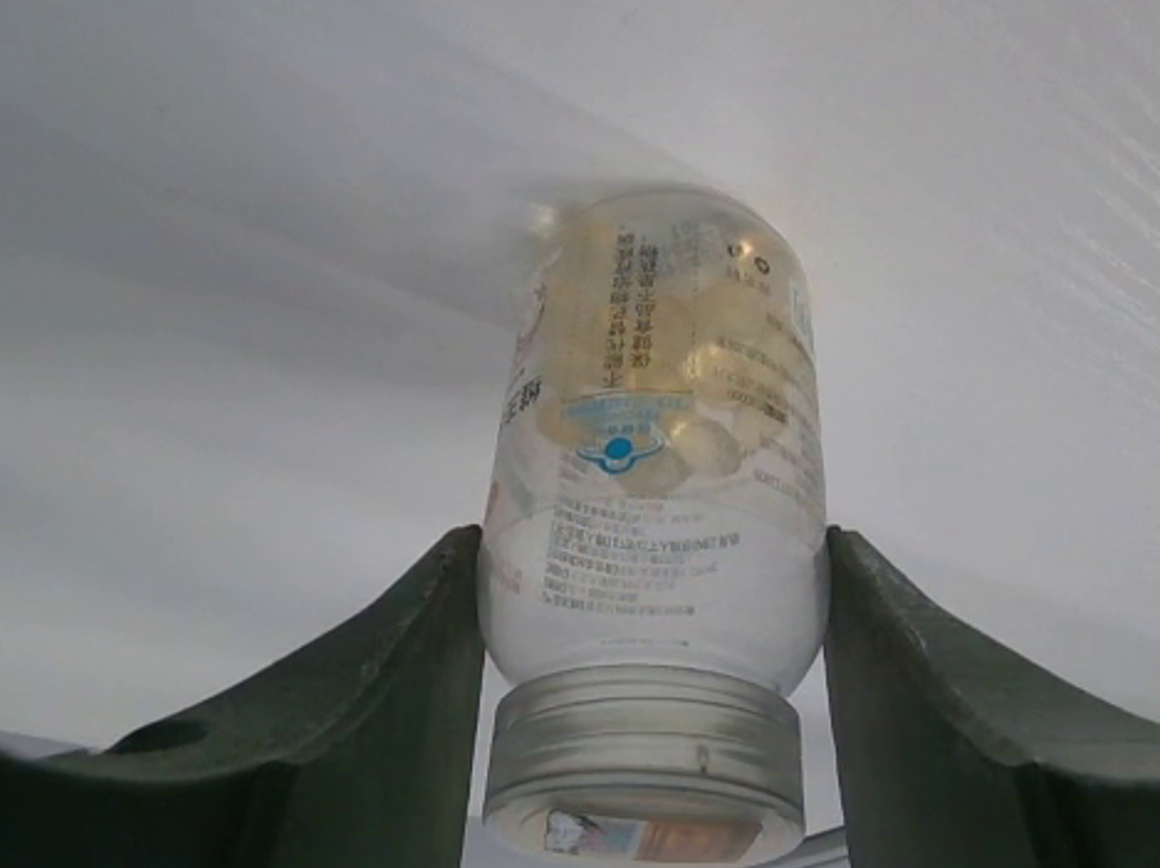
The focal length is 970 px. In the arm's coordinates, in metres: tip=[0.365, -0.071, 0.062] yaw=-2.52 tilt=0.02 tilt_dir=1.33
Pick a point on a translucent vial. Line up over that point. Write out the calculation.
Translucent vial: pixel (654, 555)
Where the gripper would land: (664, 542)
Offset right in the image ≈ -0.001 m
Offset up in the image ≈ 0.025 m
Image right, in the arm's axes = (cos(yaw), sin(yaw)) = (cos(-2.52), sin(-2.52)) = (-0.813, -0.582)
Image up, in the arm's axes = (-sin(yaw), cos(yaw)) = (0.582, -0.813)
Move = offset right · image right + offset up · image up = -0.001 · (-0.813, -0.582) + 0.025 · (0.582, -0.813) = (0.015, -0.020) m
New position = tip + move = (0.365, -0.071) + (0.015, -0.020) = (0.380, -0.091) m
Length of the move = √(0.015² + (-0.020)²) = 0.025 m
Lined up to begin with (within 0.02 m)? 0.025 ≥ 0.02, so no
